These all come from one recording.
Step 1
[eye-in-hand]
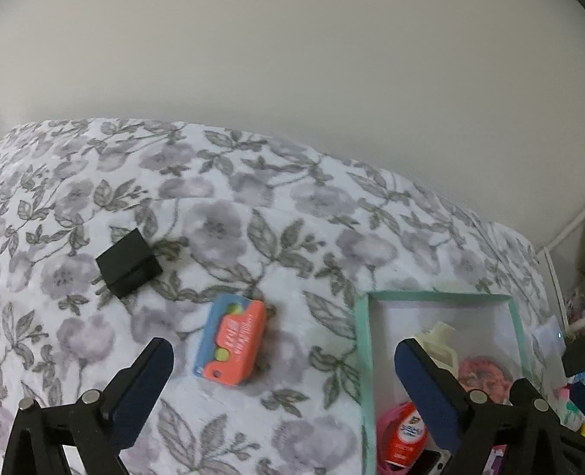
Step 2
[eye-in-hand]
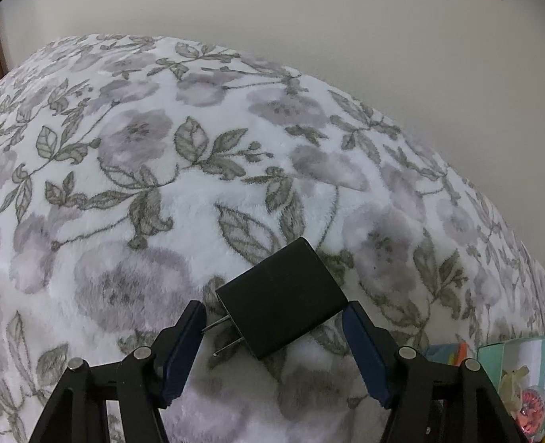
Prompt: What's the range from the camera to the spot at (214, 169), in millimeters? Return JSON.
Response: {"estimate_mm": 167}

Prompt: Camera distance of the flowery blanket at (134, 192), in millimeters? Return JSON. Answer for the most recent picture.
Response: {"estimate_mm": 145}

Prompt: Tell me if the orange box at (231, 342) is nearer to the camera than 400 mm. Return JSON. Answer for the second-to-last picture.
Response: {"estimate": true}

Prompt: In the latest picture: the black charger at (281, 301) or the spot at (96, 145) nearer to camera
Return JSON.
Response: {"estimate": "black charger at (281, 301)"}

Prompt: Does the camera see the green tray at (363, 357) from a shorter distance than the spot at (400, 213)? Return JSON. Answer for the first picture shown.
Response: {"estimate": true}

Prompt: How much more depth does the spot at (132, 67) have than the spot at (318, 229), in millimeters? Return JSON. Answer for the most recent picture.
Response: {"estimate_mm": 52}

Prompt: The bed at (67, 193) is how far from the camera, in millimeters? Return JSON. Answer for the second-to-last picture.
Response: {"estimate_mm": 261}

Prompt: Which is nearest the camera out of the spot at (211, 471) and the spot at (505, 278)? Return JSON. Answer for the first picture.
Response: {"estimate": "spot at (211, 471)"}

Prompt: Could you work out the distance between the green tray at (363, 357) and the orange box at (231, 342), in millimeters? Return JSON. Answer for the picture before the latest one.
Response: {"estimate_mm": 106}

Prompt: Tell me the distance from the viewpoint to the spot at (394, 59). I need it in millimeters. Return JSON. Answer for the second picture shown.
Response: {"estimate_mm": 219}

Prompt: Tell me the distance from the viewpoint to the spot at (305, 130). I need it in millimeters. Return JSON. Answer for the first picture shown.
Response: {"estimate_mm": 375}

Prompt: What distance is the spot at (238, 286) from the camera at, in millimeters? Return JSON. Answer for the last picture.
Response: {"estimate_mm": 106}

